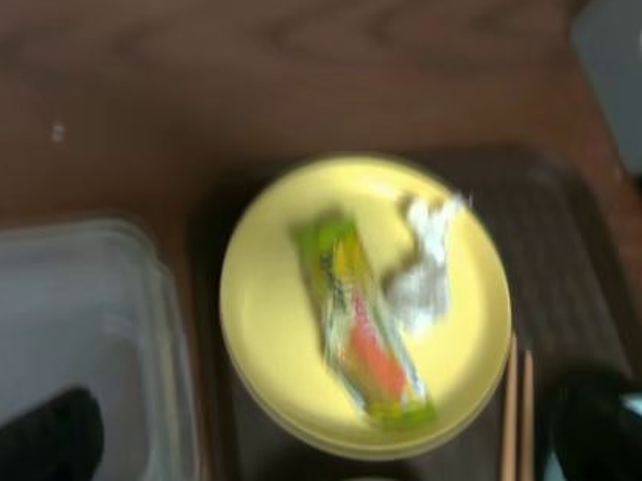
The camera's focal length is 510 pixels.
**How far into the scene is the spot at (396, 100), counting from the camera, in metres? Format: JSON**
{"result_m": 0.400}

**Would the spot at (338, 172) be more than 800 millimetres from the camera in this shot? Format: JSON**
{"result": false}

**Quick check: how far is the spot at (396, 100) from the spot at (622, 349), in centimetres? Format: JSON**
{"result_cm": 24.7}

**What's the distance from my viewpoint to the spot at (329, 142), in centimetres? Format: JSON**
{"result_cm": 37.4}

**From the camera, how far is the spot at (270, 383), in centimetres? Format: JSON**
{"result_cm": 29.9}

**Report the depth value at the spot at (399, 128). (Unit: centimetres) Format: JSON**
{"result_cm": 39.0}

